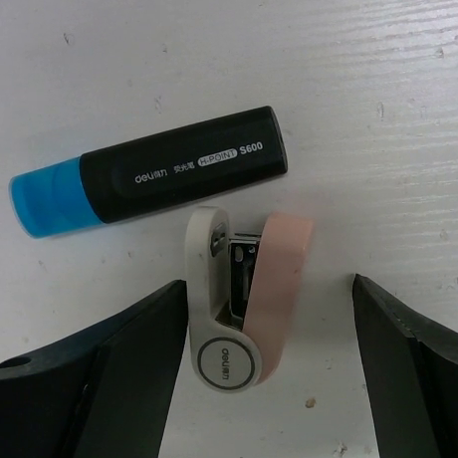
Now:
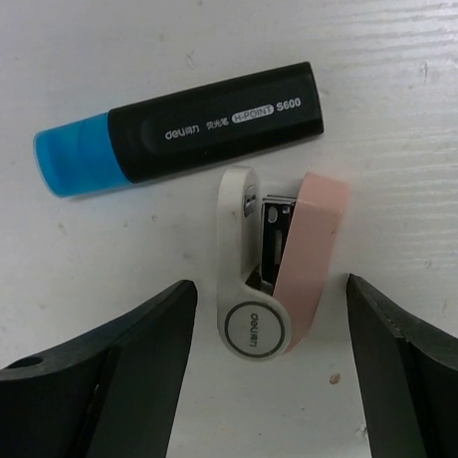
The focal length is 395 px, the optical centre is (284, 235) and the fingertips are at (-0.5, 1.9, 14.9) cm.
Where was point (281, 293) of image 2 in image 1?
[250, 328]
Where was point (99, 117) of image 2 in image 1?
[71, 162]
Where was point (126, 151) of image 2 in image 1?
[98, 194]
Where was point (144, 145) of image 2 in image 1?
[115, 189]
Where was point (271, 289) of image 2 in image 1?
[240, 324]
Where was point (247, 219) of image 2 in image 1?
[215, 258]
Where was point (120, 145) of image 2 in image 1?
[92, 189]
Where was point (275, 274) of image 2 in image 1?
[244, 309]
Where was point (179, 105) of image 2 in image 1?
[147, 150]
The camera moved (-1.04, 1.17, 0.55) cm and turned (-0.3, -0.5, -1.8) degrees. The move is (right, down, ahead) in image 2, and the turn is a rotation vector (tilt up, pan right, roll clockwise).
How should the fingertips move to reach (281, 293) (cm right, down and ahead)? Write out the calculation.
In image 1: (250, 328)
Lens distortion: small
Without the rotation = (250, 328) rotated by (0.3, 0.5, 1.8) degrees = (251, 325)
Parallax in y = 325 − 293 = 32 px
Pixels from centre = 325 − 235 = 90 px
Depth = (focal length × move down − pixels from centre × move ahead) / parallax = (395 × 1.17 − 90 × 0.55) / 32 = (462.15 − 49.5) / 32 = 412.65 / 32 = 12.9 cm
Right of the camera = (x − centre x) × depth / focal length = (281 − 284) × 12.9 / 395 = -0.1 cm
Down from the camera = (y − centre y) × depth / focal length = (293 − 235) × 12.9 / 395 = 1.9 cm
From the fingertips = (right, down, depth) − fingertips = (-0.1, 1.9, 12.9) − (-0.5, 1.9, 14.9) = (0.4, 0.0, -2.0) cm
Between the fingers? maybe
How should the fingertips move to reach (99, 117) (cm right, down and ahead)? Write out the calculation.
In image 1: (71, 162)
Lens distortion: small
Without the rotation = (71, 162) rotated by (0.3, 0.5, 1.8) degrees = (78, 154)
Parallax in y = 154 − 117 = 37 px
Pixels from centre = 154 − 235 = -81 px
Depth = (focal length × move down − pixels from centre × move ahead) / parallax = (395 × 1.17 − (-81) × 0.55) / 37 = (462.15 − (-44.55)) / 37 = 506.7 / 37 = 13.7 cm
Right of the camera = (x − centre x) × depth / focal length = (99 − 284) × 13.7 / 395 = -6.4 cm
Down from the camera = (y − centre y) × depth / focal length = (117 − 235) × 13.7 / 395 = -4.1 cm
From the fingertips = (right, down, depth) − fingertips = (-6.4, -4.1, 13.7) − (-0.5, 1.9, 14.9) = (-5.9, -6.0, -1.2) cm
Between the fingers? no
